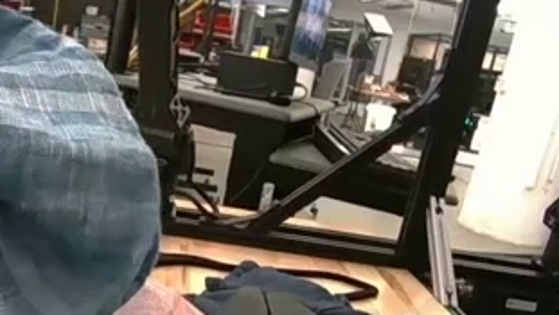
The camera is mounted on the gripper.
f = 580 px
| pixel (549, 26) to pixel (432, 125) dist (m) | 3.11 |
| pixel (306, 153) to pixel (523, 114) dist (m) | 2.66 |
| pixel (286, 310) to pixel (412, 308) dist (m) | 0.65 |
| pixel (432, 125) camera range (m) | 0.80 |
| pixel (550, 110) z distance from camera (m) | 3.55 |
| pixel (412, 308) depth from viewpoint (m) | 0.71 |
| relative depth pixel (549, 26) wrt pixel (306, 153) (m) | 2.24 |
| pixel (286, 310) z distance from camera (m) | 0.09 |
